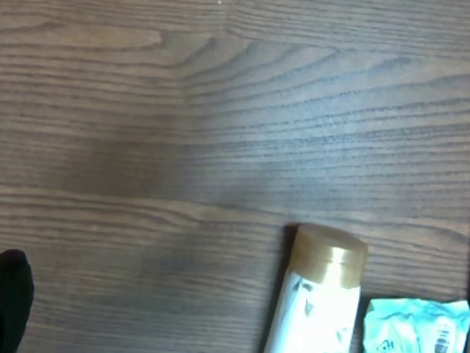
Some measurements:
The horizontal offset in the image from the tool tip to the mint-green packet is 11.4 cm right.
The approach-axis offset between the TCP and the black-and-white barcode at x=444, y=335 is 12.3 cm.
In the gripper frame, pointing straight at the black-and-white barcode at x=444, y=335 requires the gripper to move down.
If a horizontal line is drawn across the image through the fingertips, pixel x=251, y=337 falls below it.
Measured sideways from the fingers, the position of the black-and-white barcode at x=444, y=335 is 13.4 cm right.
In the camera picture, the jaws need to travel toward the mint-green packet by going down.
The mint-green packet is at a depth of 28.3 cm.
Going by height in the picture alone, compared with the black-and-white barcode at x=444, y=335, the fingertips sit higher.
